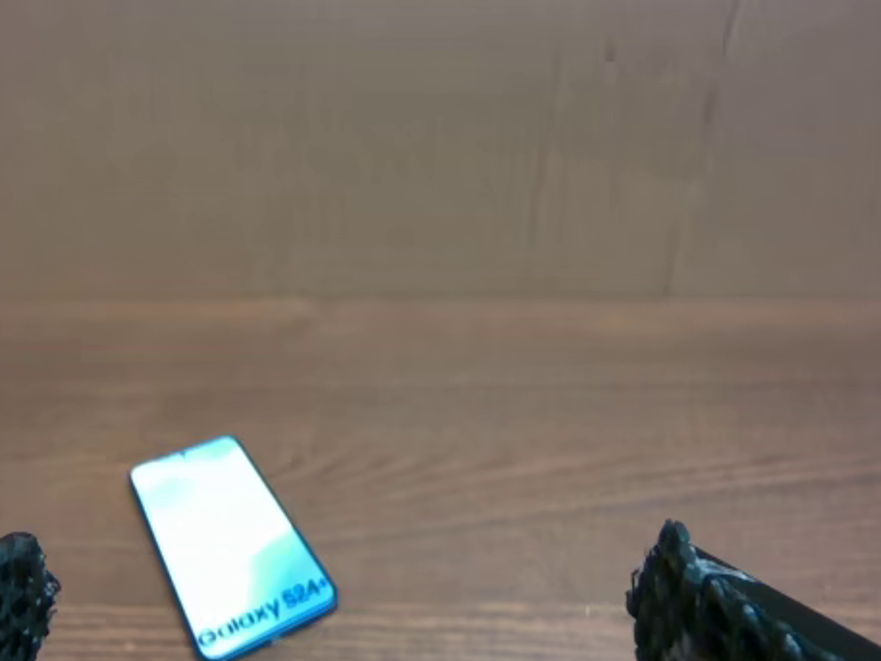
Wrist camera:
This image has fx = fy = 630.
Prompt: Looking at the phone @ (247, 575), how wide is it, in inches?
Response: about 3 in

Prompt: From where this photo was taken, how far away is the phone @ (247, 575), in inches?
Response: about 13 in

